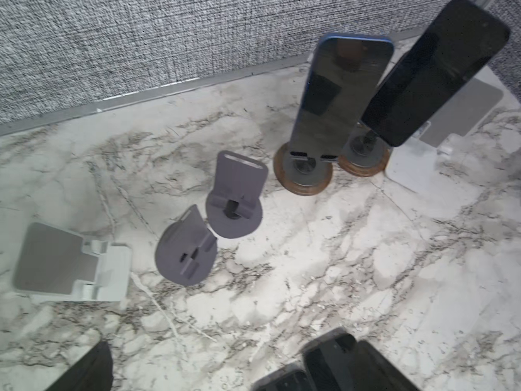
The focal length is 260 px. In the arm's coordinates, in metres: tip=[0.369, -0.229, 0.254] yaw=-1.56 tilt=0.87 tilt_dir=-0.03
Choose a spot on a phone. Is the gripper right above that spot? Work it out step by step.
Phone: at (465, 36)
Going straight down, the gripper lands at: (217, 338)
Offset right in the picture ≈ 0.254 m
Offset up in the picture ≈ 0.273 m
Picture right, in the arm's axes = (cos(yaw), sin(yaw)) = (cos(-1.56), sin(-1.56)) = (0.011, -1.000)
Picture up, in the arm's axes = (-sin(yaw), cos(yaw)) = (1.000, 0.011)
Move = offset right · picture right + offset up · picture up = 0.254 · (0.011, -1.000) + 0.273 · (1.000, 0.011) = (0.276, -0.251) m
Target = tip + move = (0.369, -0.229) + (0.276, -0.251) = (0.645, -0.480) m
Distance to move = √(0.276² + (-0.251)²) = 0.373 m
Lined up (within 0.02 m)? 0.373 ≥ 0.02, so no
